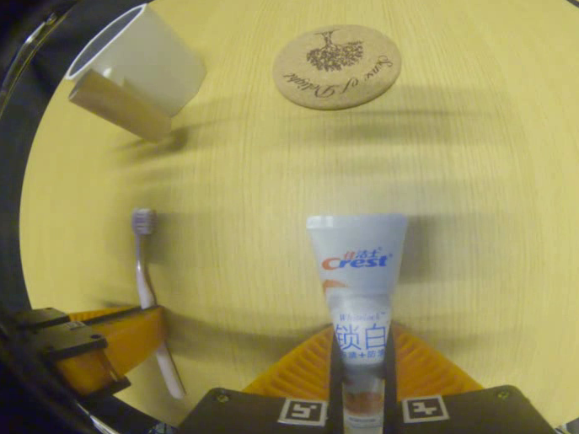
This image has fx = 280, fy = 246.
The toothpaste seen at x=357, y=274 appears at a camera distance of 113mm.
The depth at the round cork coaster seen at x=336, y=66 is 164mm.
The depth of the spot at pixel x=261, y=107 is 181mm.
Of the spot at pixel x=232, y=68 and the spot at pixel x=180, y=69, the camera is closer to the spot at pixel x=180, y=69.
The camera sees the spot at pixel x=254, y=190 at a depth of 174mm.
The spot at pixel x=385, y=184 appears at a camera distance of 148mm.
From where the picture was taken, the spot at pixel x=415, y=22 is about 153mm away.
